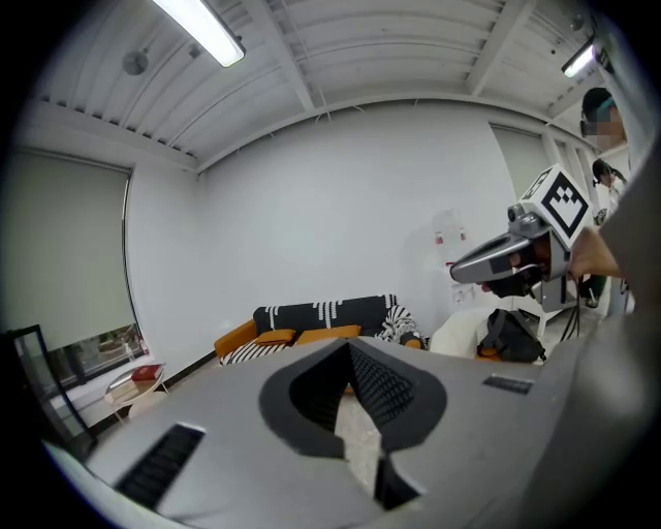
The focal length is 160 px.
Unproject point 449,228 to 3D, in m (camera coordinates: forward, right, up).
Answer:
(1.032, 0.858, 0.248)

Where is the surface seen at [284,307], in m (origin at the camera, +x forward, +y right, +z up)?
(1.555, -0.566, -0.491)

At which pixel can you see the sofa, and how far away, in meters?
(324, 314), 1.411 meters

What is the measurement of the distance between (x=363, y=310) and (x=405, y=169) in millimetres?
1370

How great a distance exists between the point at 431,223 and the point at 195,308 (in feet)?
9.10

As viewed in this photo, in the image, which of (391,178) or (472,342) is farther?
(391,178)

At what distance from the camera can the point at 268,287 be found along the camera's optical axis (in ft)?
5.21

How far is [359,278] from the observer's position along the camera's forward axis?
1406 millimetres

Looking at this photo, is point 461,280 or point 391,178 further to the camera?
point 391,178

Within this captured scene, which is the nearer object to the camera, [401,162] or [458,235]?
[458,235]

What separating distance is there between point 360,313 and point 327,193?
1.17 meters

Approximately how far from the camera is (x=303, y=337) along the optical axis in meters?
1.16

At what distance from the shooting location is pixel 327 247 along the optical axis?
1448mm

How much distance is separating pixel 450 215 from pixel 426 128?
3.437ft

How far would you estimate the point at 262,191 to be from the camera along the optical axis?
5.067ft

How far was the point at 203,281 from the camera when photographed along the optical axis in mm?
1675

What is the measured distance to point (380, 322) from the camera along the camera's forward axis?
50.70 inches

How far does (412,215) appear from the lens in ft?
4.24
